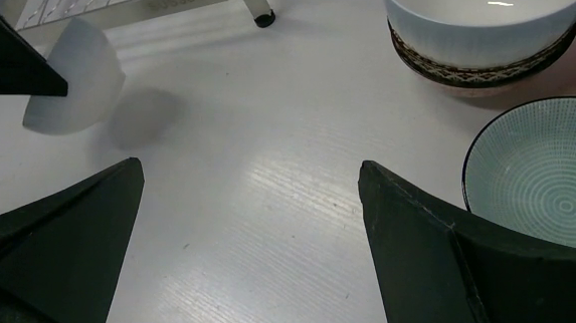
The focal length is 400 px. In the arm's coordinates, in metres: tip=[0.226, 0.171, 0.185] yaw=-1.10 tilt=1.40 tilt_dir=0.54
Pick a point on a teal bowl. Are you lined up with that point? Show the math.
Teal bowl: at (526, 172)
Where the gripper would land if it went straight down: (354, 253)
Error right in the image ≈ 0.118 m
Error up in the image ≈ 0.036 m
Image right, in the arm's axes = (cos(yaw), sin(yaw)) = (cos(-1.10), sin(-1.10)) = (0.454, -0.891)
Image up, in the arm's axes = (-sin(yaw), cos(yaw)) = (0.891, 0.454)
Move = error right × image right + error up × image up = 0.118 × (0.454, -0.891) + 0.036 × (0.891, 0.454) = (0.086, -0.089) m
Goal = tip + move = (0.226, 0.171) + (0.086, -0.089) = (0.312, 0.082) m
Length of the move = √(0.086² + (-0.089)²) = 0.124 m
Lined up (within 0.02 m)? 0.124 ≥ 0.02, so no
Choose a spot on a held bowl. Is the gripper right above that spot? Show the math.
Held bowl: at (74, 76)
Where the gripper would land if it went straight down: (354, 253)
Error right in the image ≈ -0.201 m
Error up in the image ≈ 0.143 m
Image right, in the arm's axes = (cos(yaw), sin(yaw)) = (cos(-1.10), sin(-1.10)) = (0.454, -0.891)
Image up, in the arm's axes = (-sin(yaw), cos(yaw)) = (0.891, 0.454)
Move = error right × image right + error up × image up = -0.201 × (0.454, -0.891) + 0.143 × (0.891, 0.454) = (0.036, 0.244) m
Goal = tip + move = (0.226, 0.171) + (0.036, 0.244) = (0.262, 0.415) m
Length of the move = √(0.036² + 0.244²) = 0.247 m
Lined up (within 0.02 m)? 0.247 ≥ 0.02, so no
